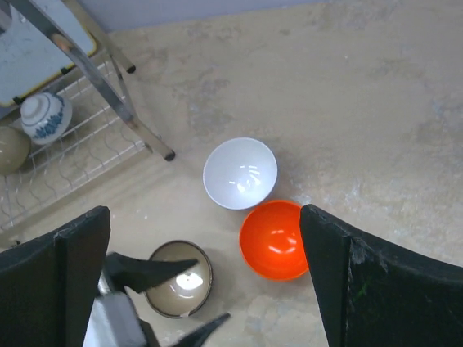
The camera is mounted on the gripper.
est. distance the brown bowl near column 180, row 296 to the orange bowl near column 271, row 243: 17.2 centimeters
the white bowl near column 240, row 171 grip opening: 11.6 centimeters
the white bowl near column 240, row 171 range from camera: 53.6 centimeters
